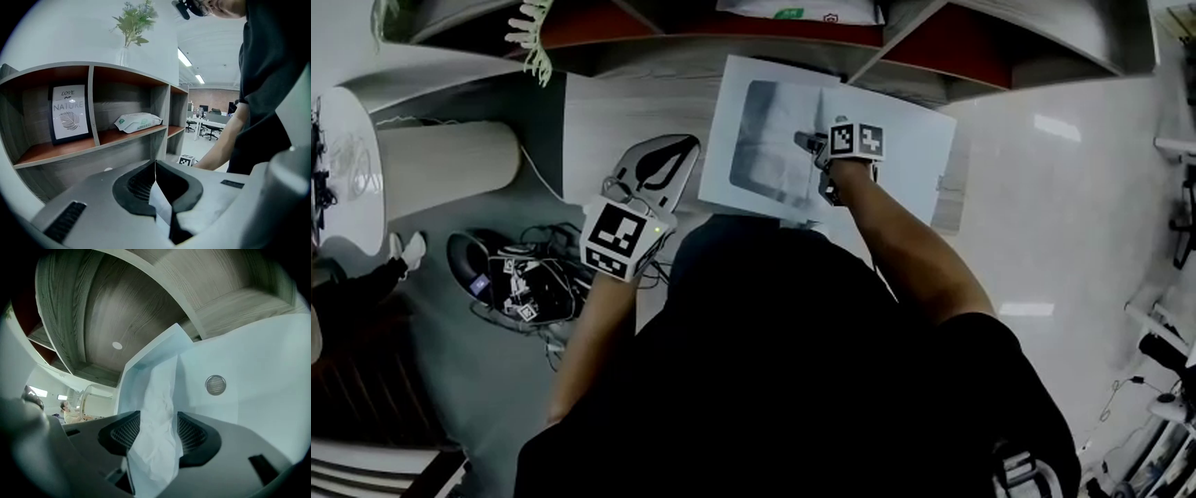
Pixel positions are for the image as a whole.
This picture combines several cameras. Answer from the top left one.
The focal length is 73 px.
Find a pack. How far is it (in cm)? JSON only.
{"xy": [138, 121], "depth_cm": 27.0}
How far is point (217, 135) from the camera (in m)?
2.777
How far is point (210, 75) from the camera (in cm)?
284.5
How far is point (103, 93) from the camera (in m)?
0.248
